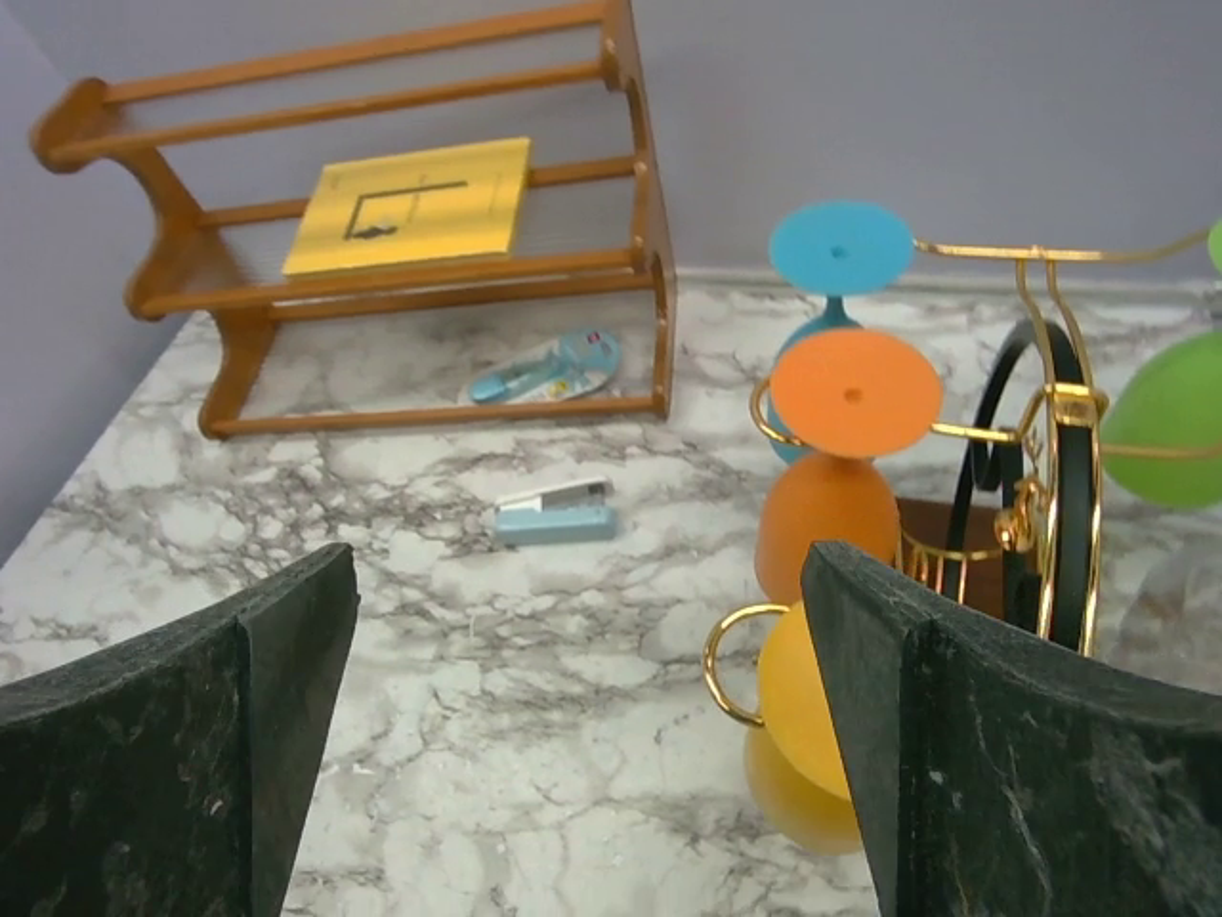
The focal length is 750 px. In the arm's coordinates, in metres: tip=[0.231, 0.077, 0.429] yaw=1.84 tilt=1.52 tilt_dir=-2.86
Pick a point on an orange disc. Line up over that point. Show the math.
Orange disc: at (854, 392)
Spot straight below the gripper: (732, 872)
Offset right in the image ≈ 0.091 m
Offset up in the image ≈ 0.152 m
Image right, in the arm's axes = (cos(yaw), sin(yaw)) = (cos(1.84), sin(1.84)) = (-0.266, 0.964)
Image up, in the arm's axes = (-sin(yaw), cos(yaw)) = (-0.964, -0.266)
Move = offset right × image right + offset up × image up = 0.091 × (-0.266, 0.964) + 0.152 × (-0.964, -0.266) = (-0.171, 0.047) m
Goal = tip + move = (0.231, 0.077) + (-0.171, 0.047) = (0.060, 0.124) m
Length of the move = √((-0.171)² + 0.047²) = 0.177 m
Lined up before the move (within 0.02 m)? 0.177 ≥ 0.02, so no
